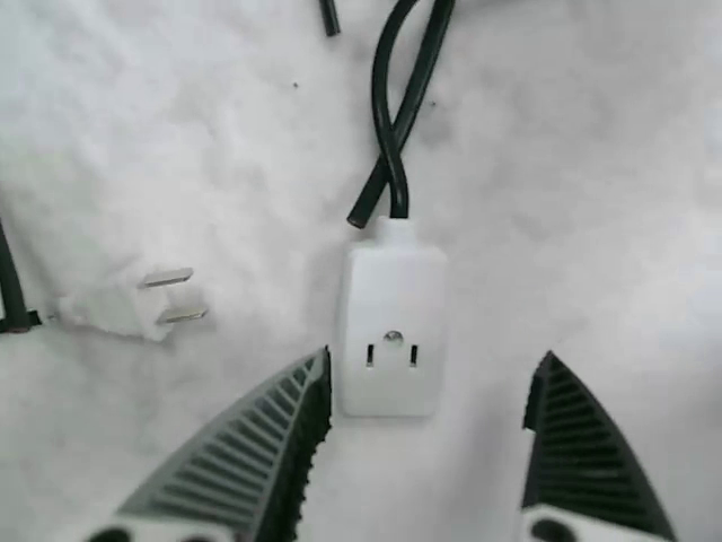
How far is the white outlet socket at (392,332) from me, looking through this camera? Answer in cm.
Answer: 13.9 centimetres
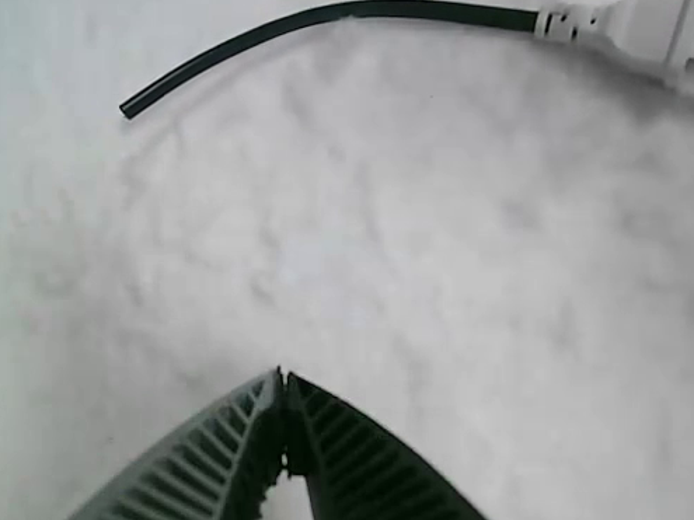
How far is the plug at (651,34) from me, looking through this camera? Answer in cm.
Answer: 14.4 centimetres
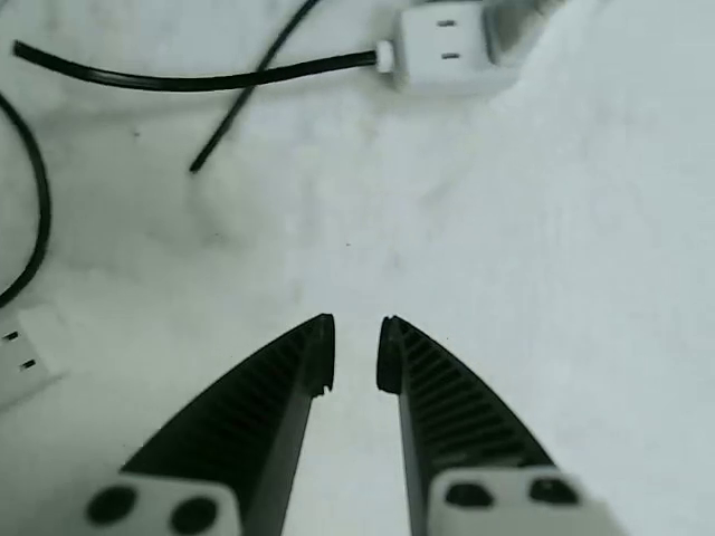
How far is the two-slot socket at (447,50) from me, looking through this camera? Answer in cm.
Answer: 18.7 centimetres
